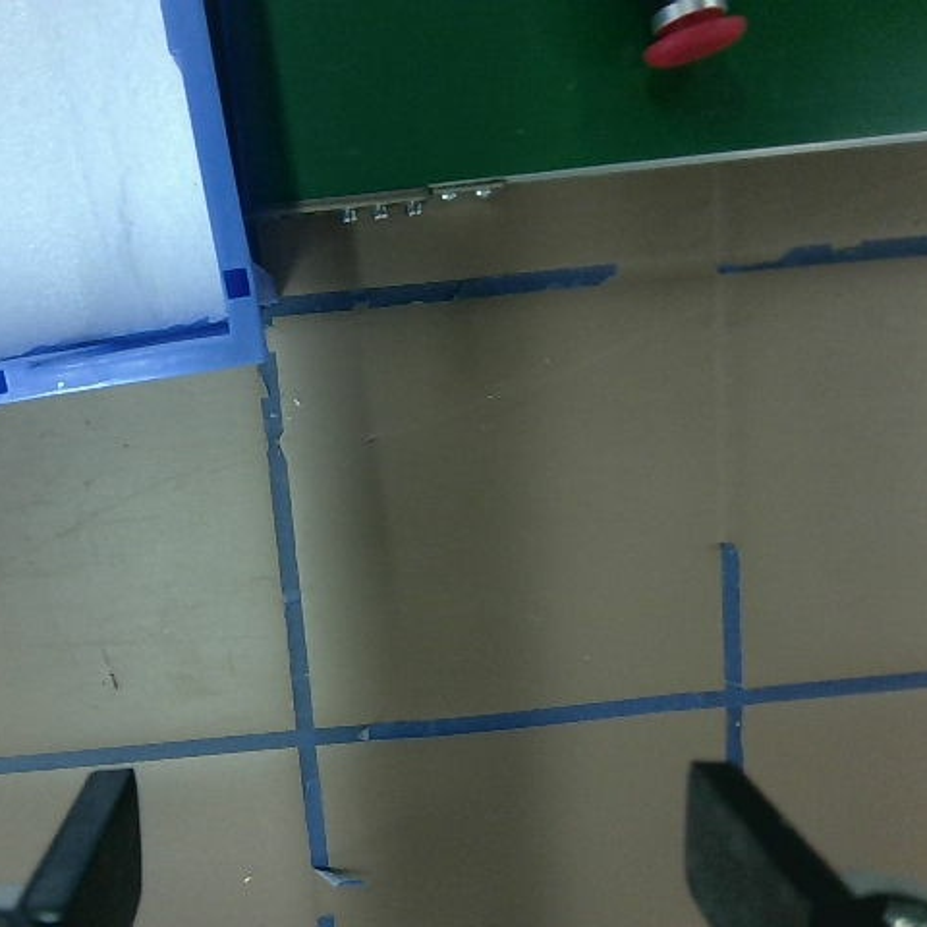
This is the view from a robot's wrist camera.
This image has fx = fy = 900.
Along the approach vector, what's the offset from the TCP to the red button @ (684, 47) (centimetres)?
Roughly 21.9 cm.
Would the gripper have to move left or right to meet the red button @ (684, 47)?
Right!
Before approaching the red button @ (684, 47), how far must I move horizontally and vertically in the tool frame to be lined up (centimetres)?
Right: 12.4 cm / up: 20.1 cm.
